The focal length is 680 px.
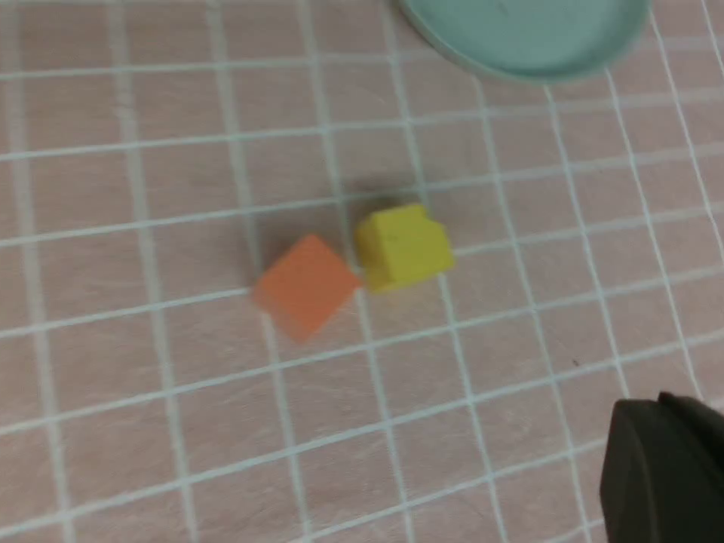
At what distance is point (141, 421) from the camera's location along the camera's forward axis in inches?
12.12

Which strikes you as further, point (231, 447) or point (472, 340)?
point (472, 340)

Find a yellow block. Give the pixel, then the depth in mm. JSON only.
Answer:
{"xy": [402, 245], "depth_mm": 324}

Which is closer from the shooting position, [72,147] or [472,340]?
[72,147]

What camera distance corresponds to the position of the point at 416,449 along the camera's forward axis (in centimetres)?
33.9

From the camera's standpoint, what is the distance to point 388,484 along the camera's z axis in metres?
0.332

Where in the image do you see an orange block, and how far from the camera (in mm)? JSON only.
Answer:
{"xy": [304, 282], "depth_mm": 306}

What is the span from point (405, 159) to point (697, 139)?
0.675ft

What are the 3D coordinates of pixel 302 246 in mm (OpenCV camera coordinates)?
(-27, -11, 310)

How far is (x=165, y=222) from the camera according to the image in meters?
0.331

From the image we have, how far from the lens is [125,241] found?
12.75 inches

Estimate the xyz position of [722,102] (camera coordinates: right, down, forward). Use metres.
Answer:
(0.242, -0.114, 0.452)

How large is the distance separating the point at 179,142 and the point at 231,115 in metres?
0.031

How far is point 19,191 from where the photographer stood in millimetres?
317

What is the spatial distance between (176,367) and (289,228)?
0.087m

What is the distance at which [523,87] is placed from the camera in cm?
40.9

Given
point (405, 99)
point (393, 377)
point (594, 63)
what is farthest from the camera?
point (594, 63)

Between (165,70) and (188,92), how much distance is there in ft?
0.051

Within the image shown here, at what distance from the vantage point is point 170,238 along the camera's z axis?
1.081 ft
